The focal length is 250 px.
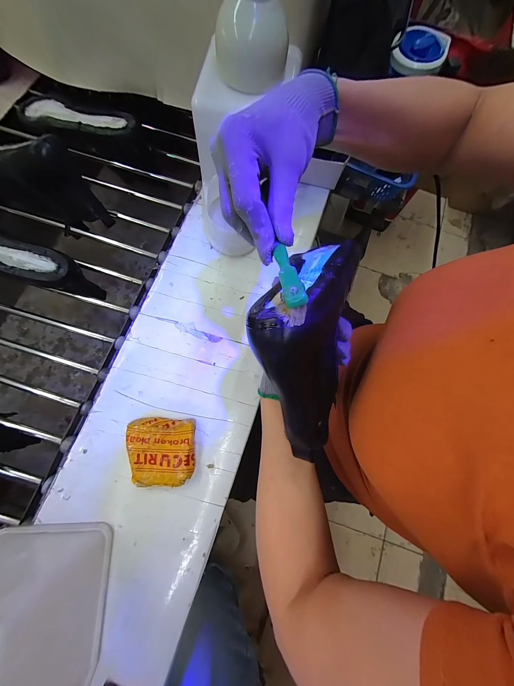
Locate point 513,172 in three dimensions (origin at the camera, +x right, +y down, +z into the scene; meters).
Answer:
(0.238, -0.158, 0.233)

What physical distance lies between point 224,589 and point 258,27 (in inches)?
34.29

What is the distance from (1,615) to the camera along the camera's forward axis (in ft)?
0.638

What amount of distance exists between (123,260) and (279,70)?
49.5cm

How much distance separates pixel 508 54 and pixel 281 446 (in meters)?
1.355

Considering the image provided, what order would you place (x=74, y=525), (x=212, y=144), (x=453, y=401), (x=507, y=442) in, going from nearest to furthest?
(x=507, y=442) < (x=453, y=401) < (x=212, y=144) < (x=74, y=525)

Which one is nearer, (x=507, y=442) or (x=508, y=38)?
(x=507, y=442)

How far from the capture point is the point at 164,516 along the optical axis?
0.344 m

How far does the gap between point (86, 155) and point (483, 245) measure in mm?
1920

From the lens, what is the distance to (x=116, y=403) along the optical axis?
1.223 feet

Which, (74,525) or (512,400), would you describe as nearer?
(512,400)

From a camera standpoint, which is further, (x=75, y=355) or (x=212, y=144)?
(x=75, y=355)

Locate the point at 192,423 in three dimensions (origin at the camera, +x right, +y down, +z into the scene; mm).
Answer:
(-93, 117, 363)

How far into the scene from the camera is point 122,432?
363 mm

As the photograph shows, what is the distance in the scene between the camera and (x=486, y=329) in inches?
6.55

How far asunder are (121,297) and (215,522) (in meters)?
0.524

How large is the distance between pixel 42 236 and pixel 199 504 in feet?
2.540

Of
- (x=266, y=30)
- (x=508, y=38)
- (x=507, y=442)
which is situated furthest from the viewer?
(x=508, y=38)

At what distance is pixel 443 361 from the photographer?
6.68 inches

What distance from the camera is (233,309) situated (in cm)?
42.1

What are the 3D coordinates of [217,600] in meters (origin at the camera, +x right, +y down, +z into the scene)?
(-0.075, 0.492, 0.481)

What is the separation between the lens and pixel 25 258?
1.306ft

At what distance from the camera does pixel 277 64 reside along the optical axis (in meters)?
0.308
